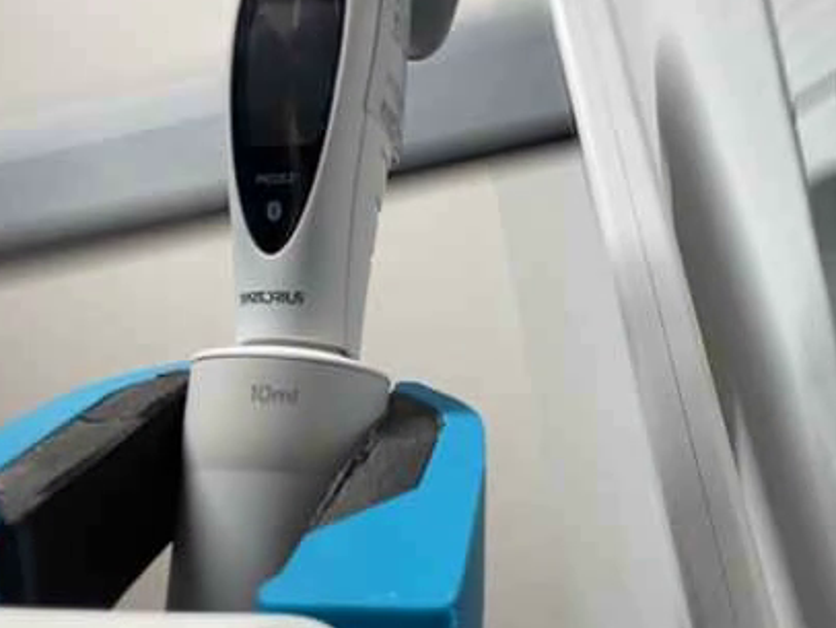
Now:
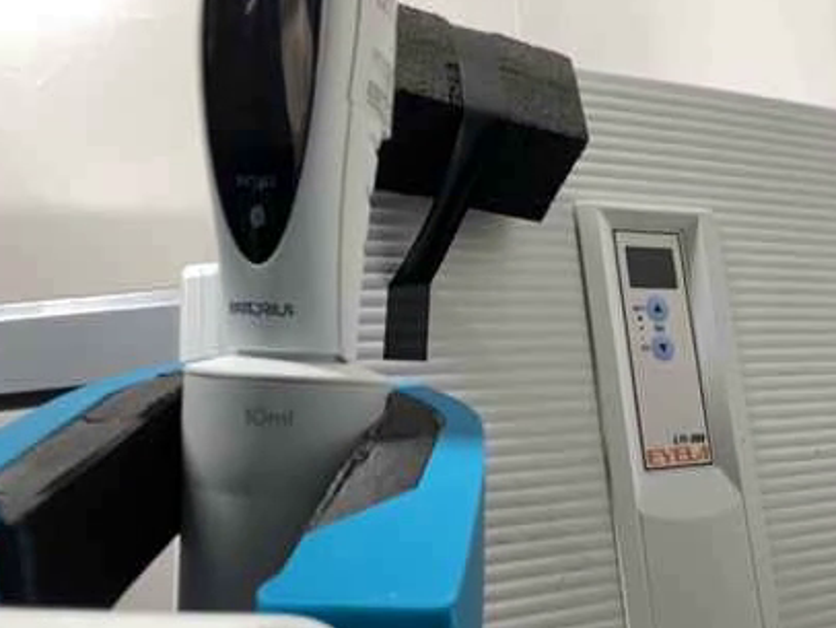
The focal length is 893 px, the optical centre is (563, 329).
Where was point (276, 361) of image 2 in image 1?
moved
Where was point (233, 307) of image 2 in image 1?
moved
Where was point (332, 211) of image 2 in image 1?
moved
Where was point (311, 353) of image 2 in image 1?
moved
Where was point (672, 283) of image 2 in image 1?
out of view
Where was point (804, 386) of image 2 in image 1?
out of view
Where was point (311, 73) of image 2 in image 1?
moved
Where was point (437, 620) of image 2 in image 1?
on the gripper
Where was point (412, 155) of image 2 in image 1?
out of view
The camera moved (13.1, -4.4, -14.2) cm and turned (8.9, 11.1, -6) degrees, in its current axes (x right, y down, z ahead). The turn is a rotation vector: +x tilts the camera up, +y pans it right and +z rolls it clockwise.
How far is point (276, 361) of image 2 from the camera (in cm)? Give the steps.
Match in image 1: it moved, so can't triangulate
Depth ≈ 11.7 cm
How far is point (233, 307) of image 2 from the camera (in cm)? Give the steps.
Match in image 1: it moved, so can't triangulate
Depth ≈ 11.7 cm
